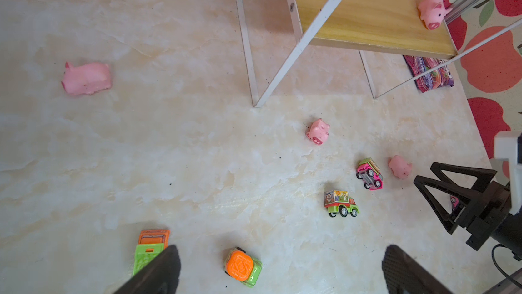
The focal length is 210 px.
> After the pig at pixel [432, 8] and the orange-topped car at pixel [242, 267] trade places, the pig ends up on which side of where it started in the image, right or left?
Left.
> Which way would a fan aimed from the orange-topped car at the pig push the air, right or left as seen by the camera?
Right.
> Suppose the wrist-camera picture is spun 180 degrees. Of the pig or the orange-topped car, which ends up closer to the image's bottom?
The pig.
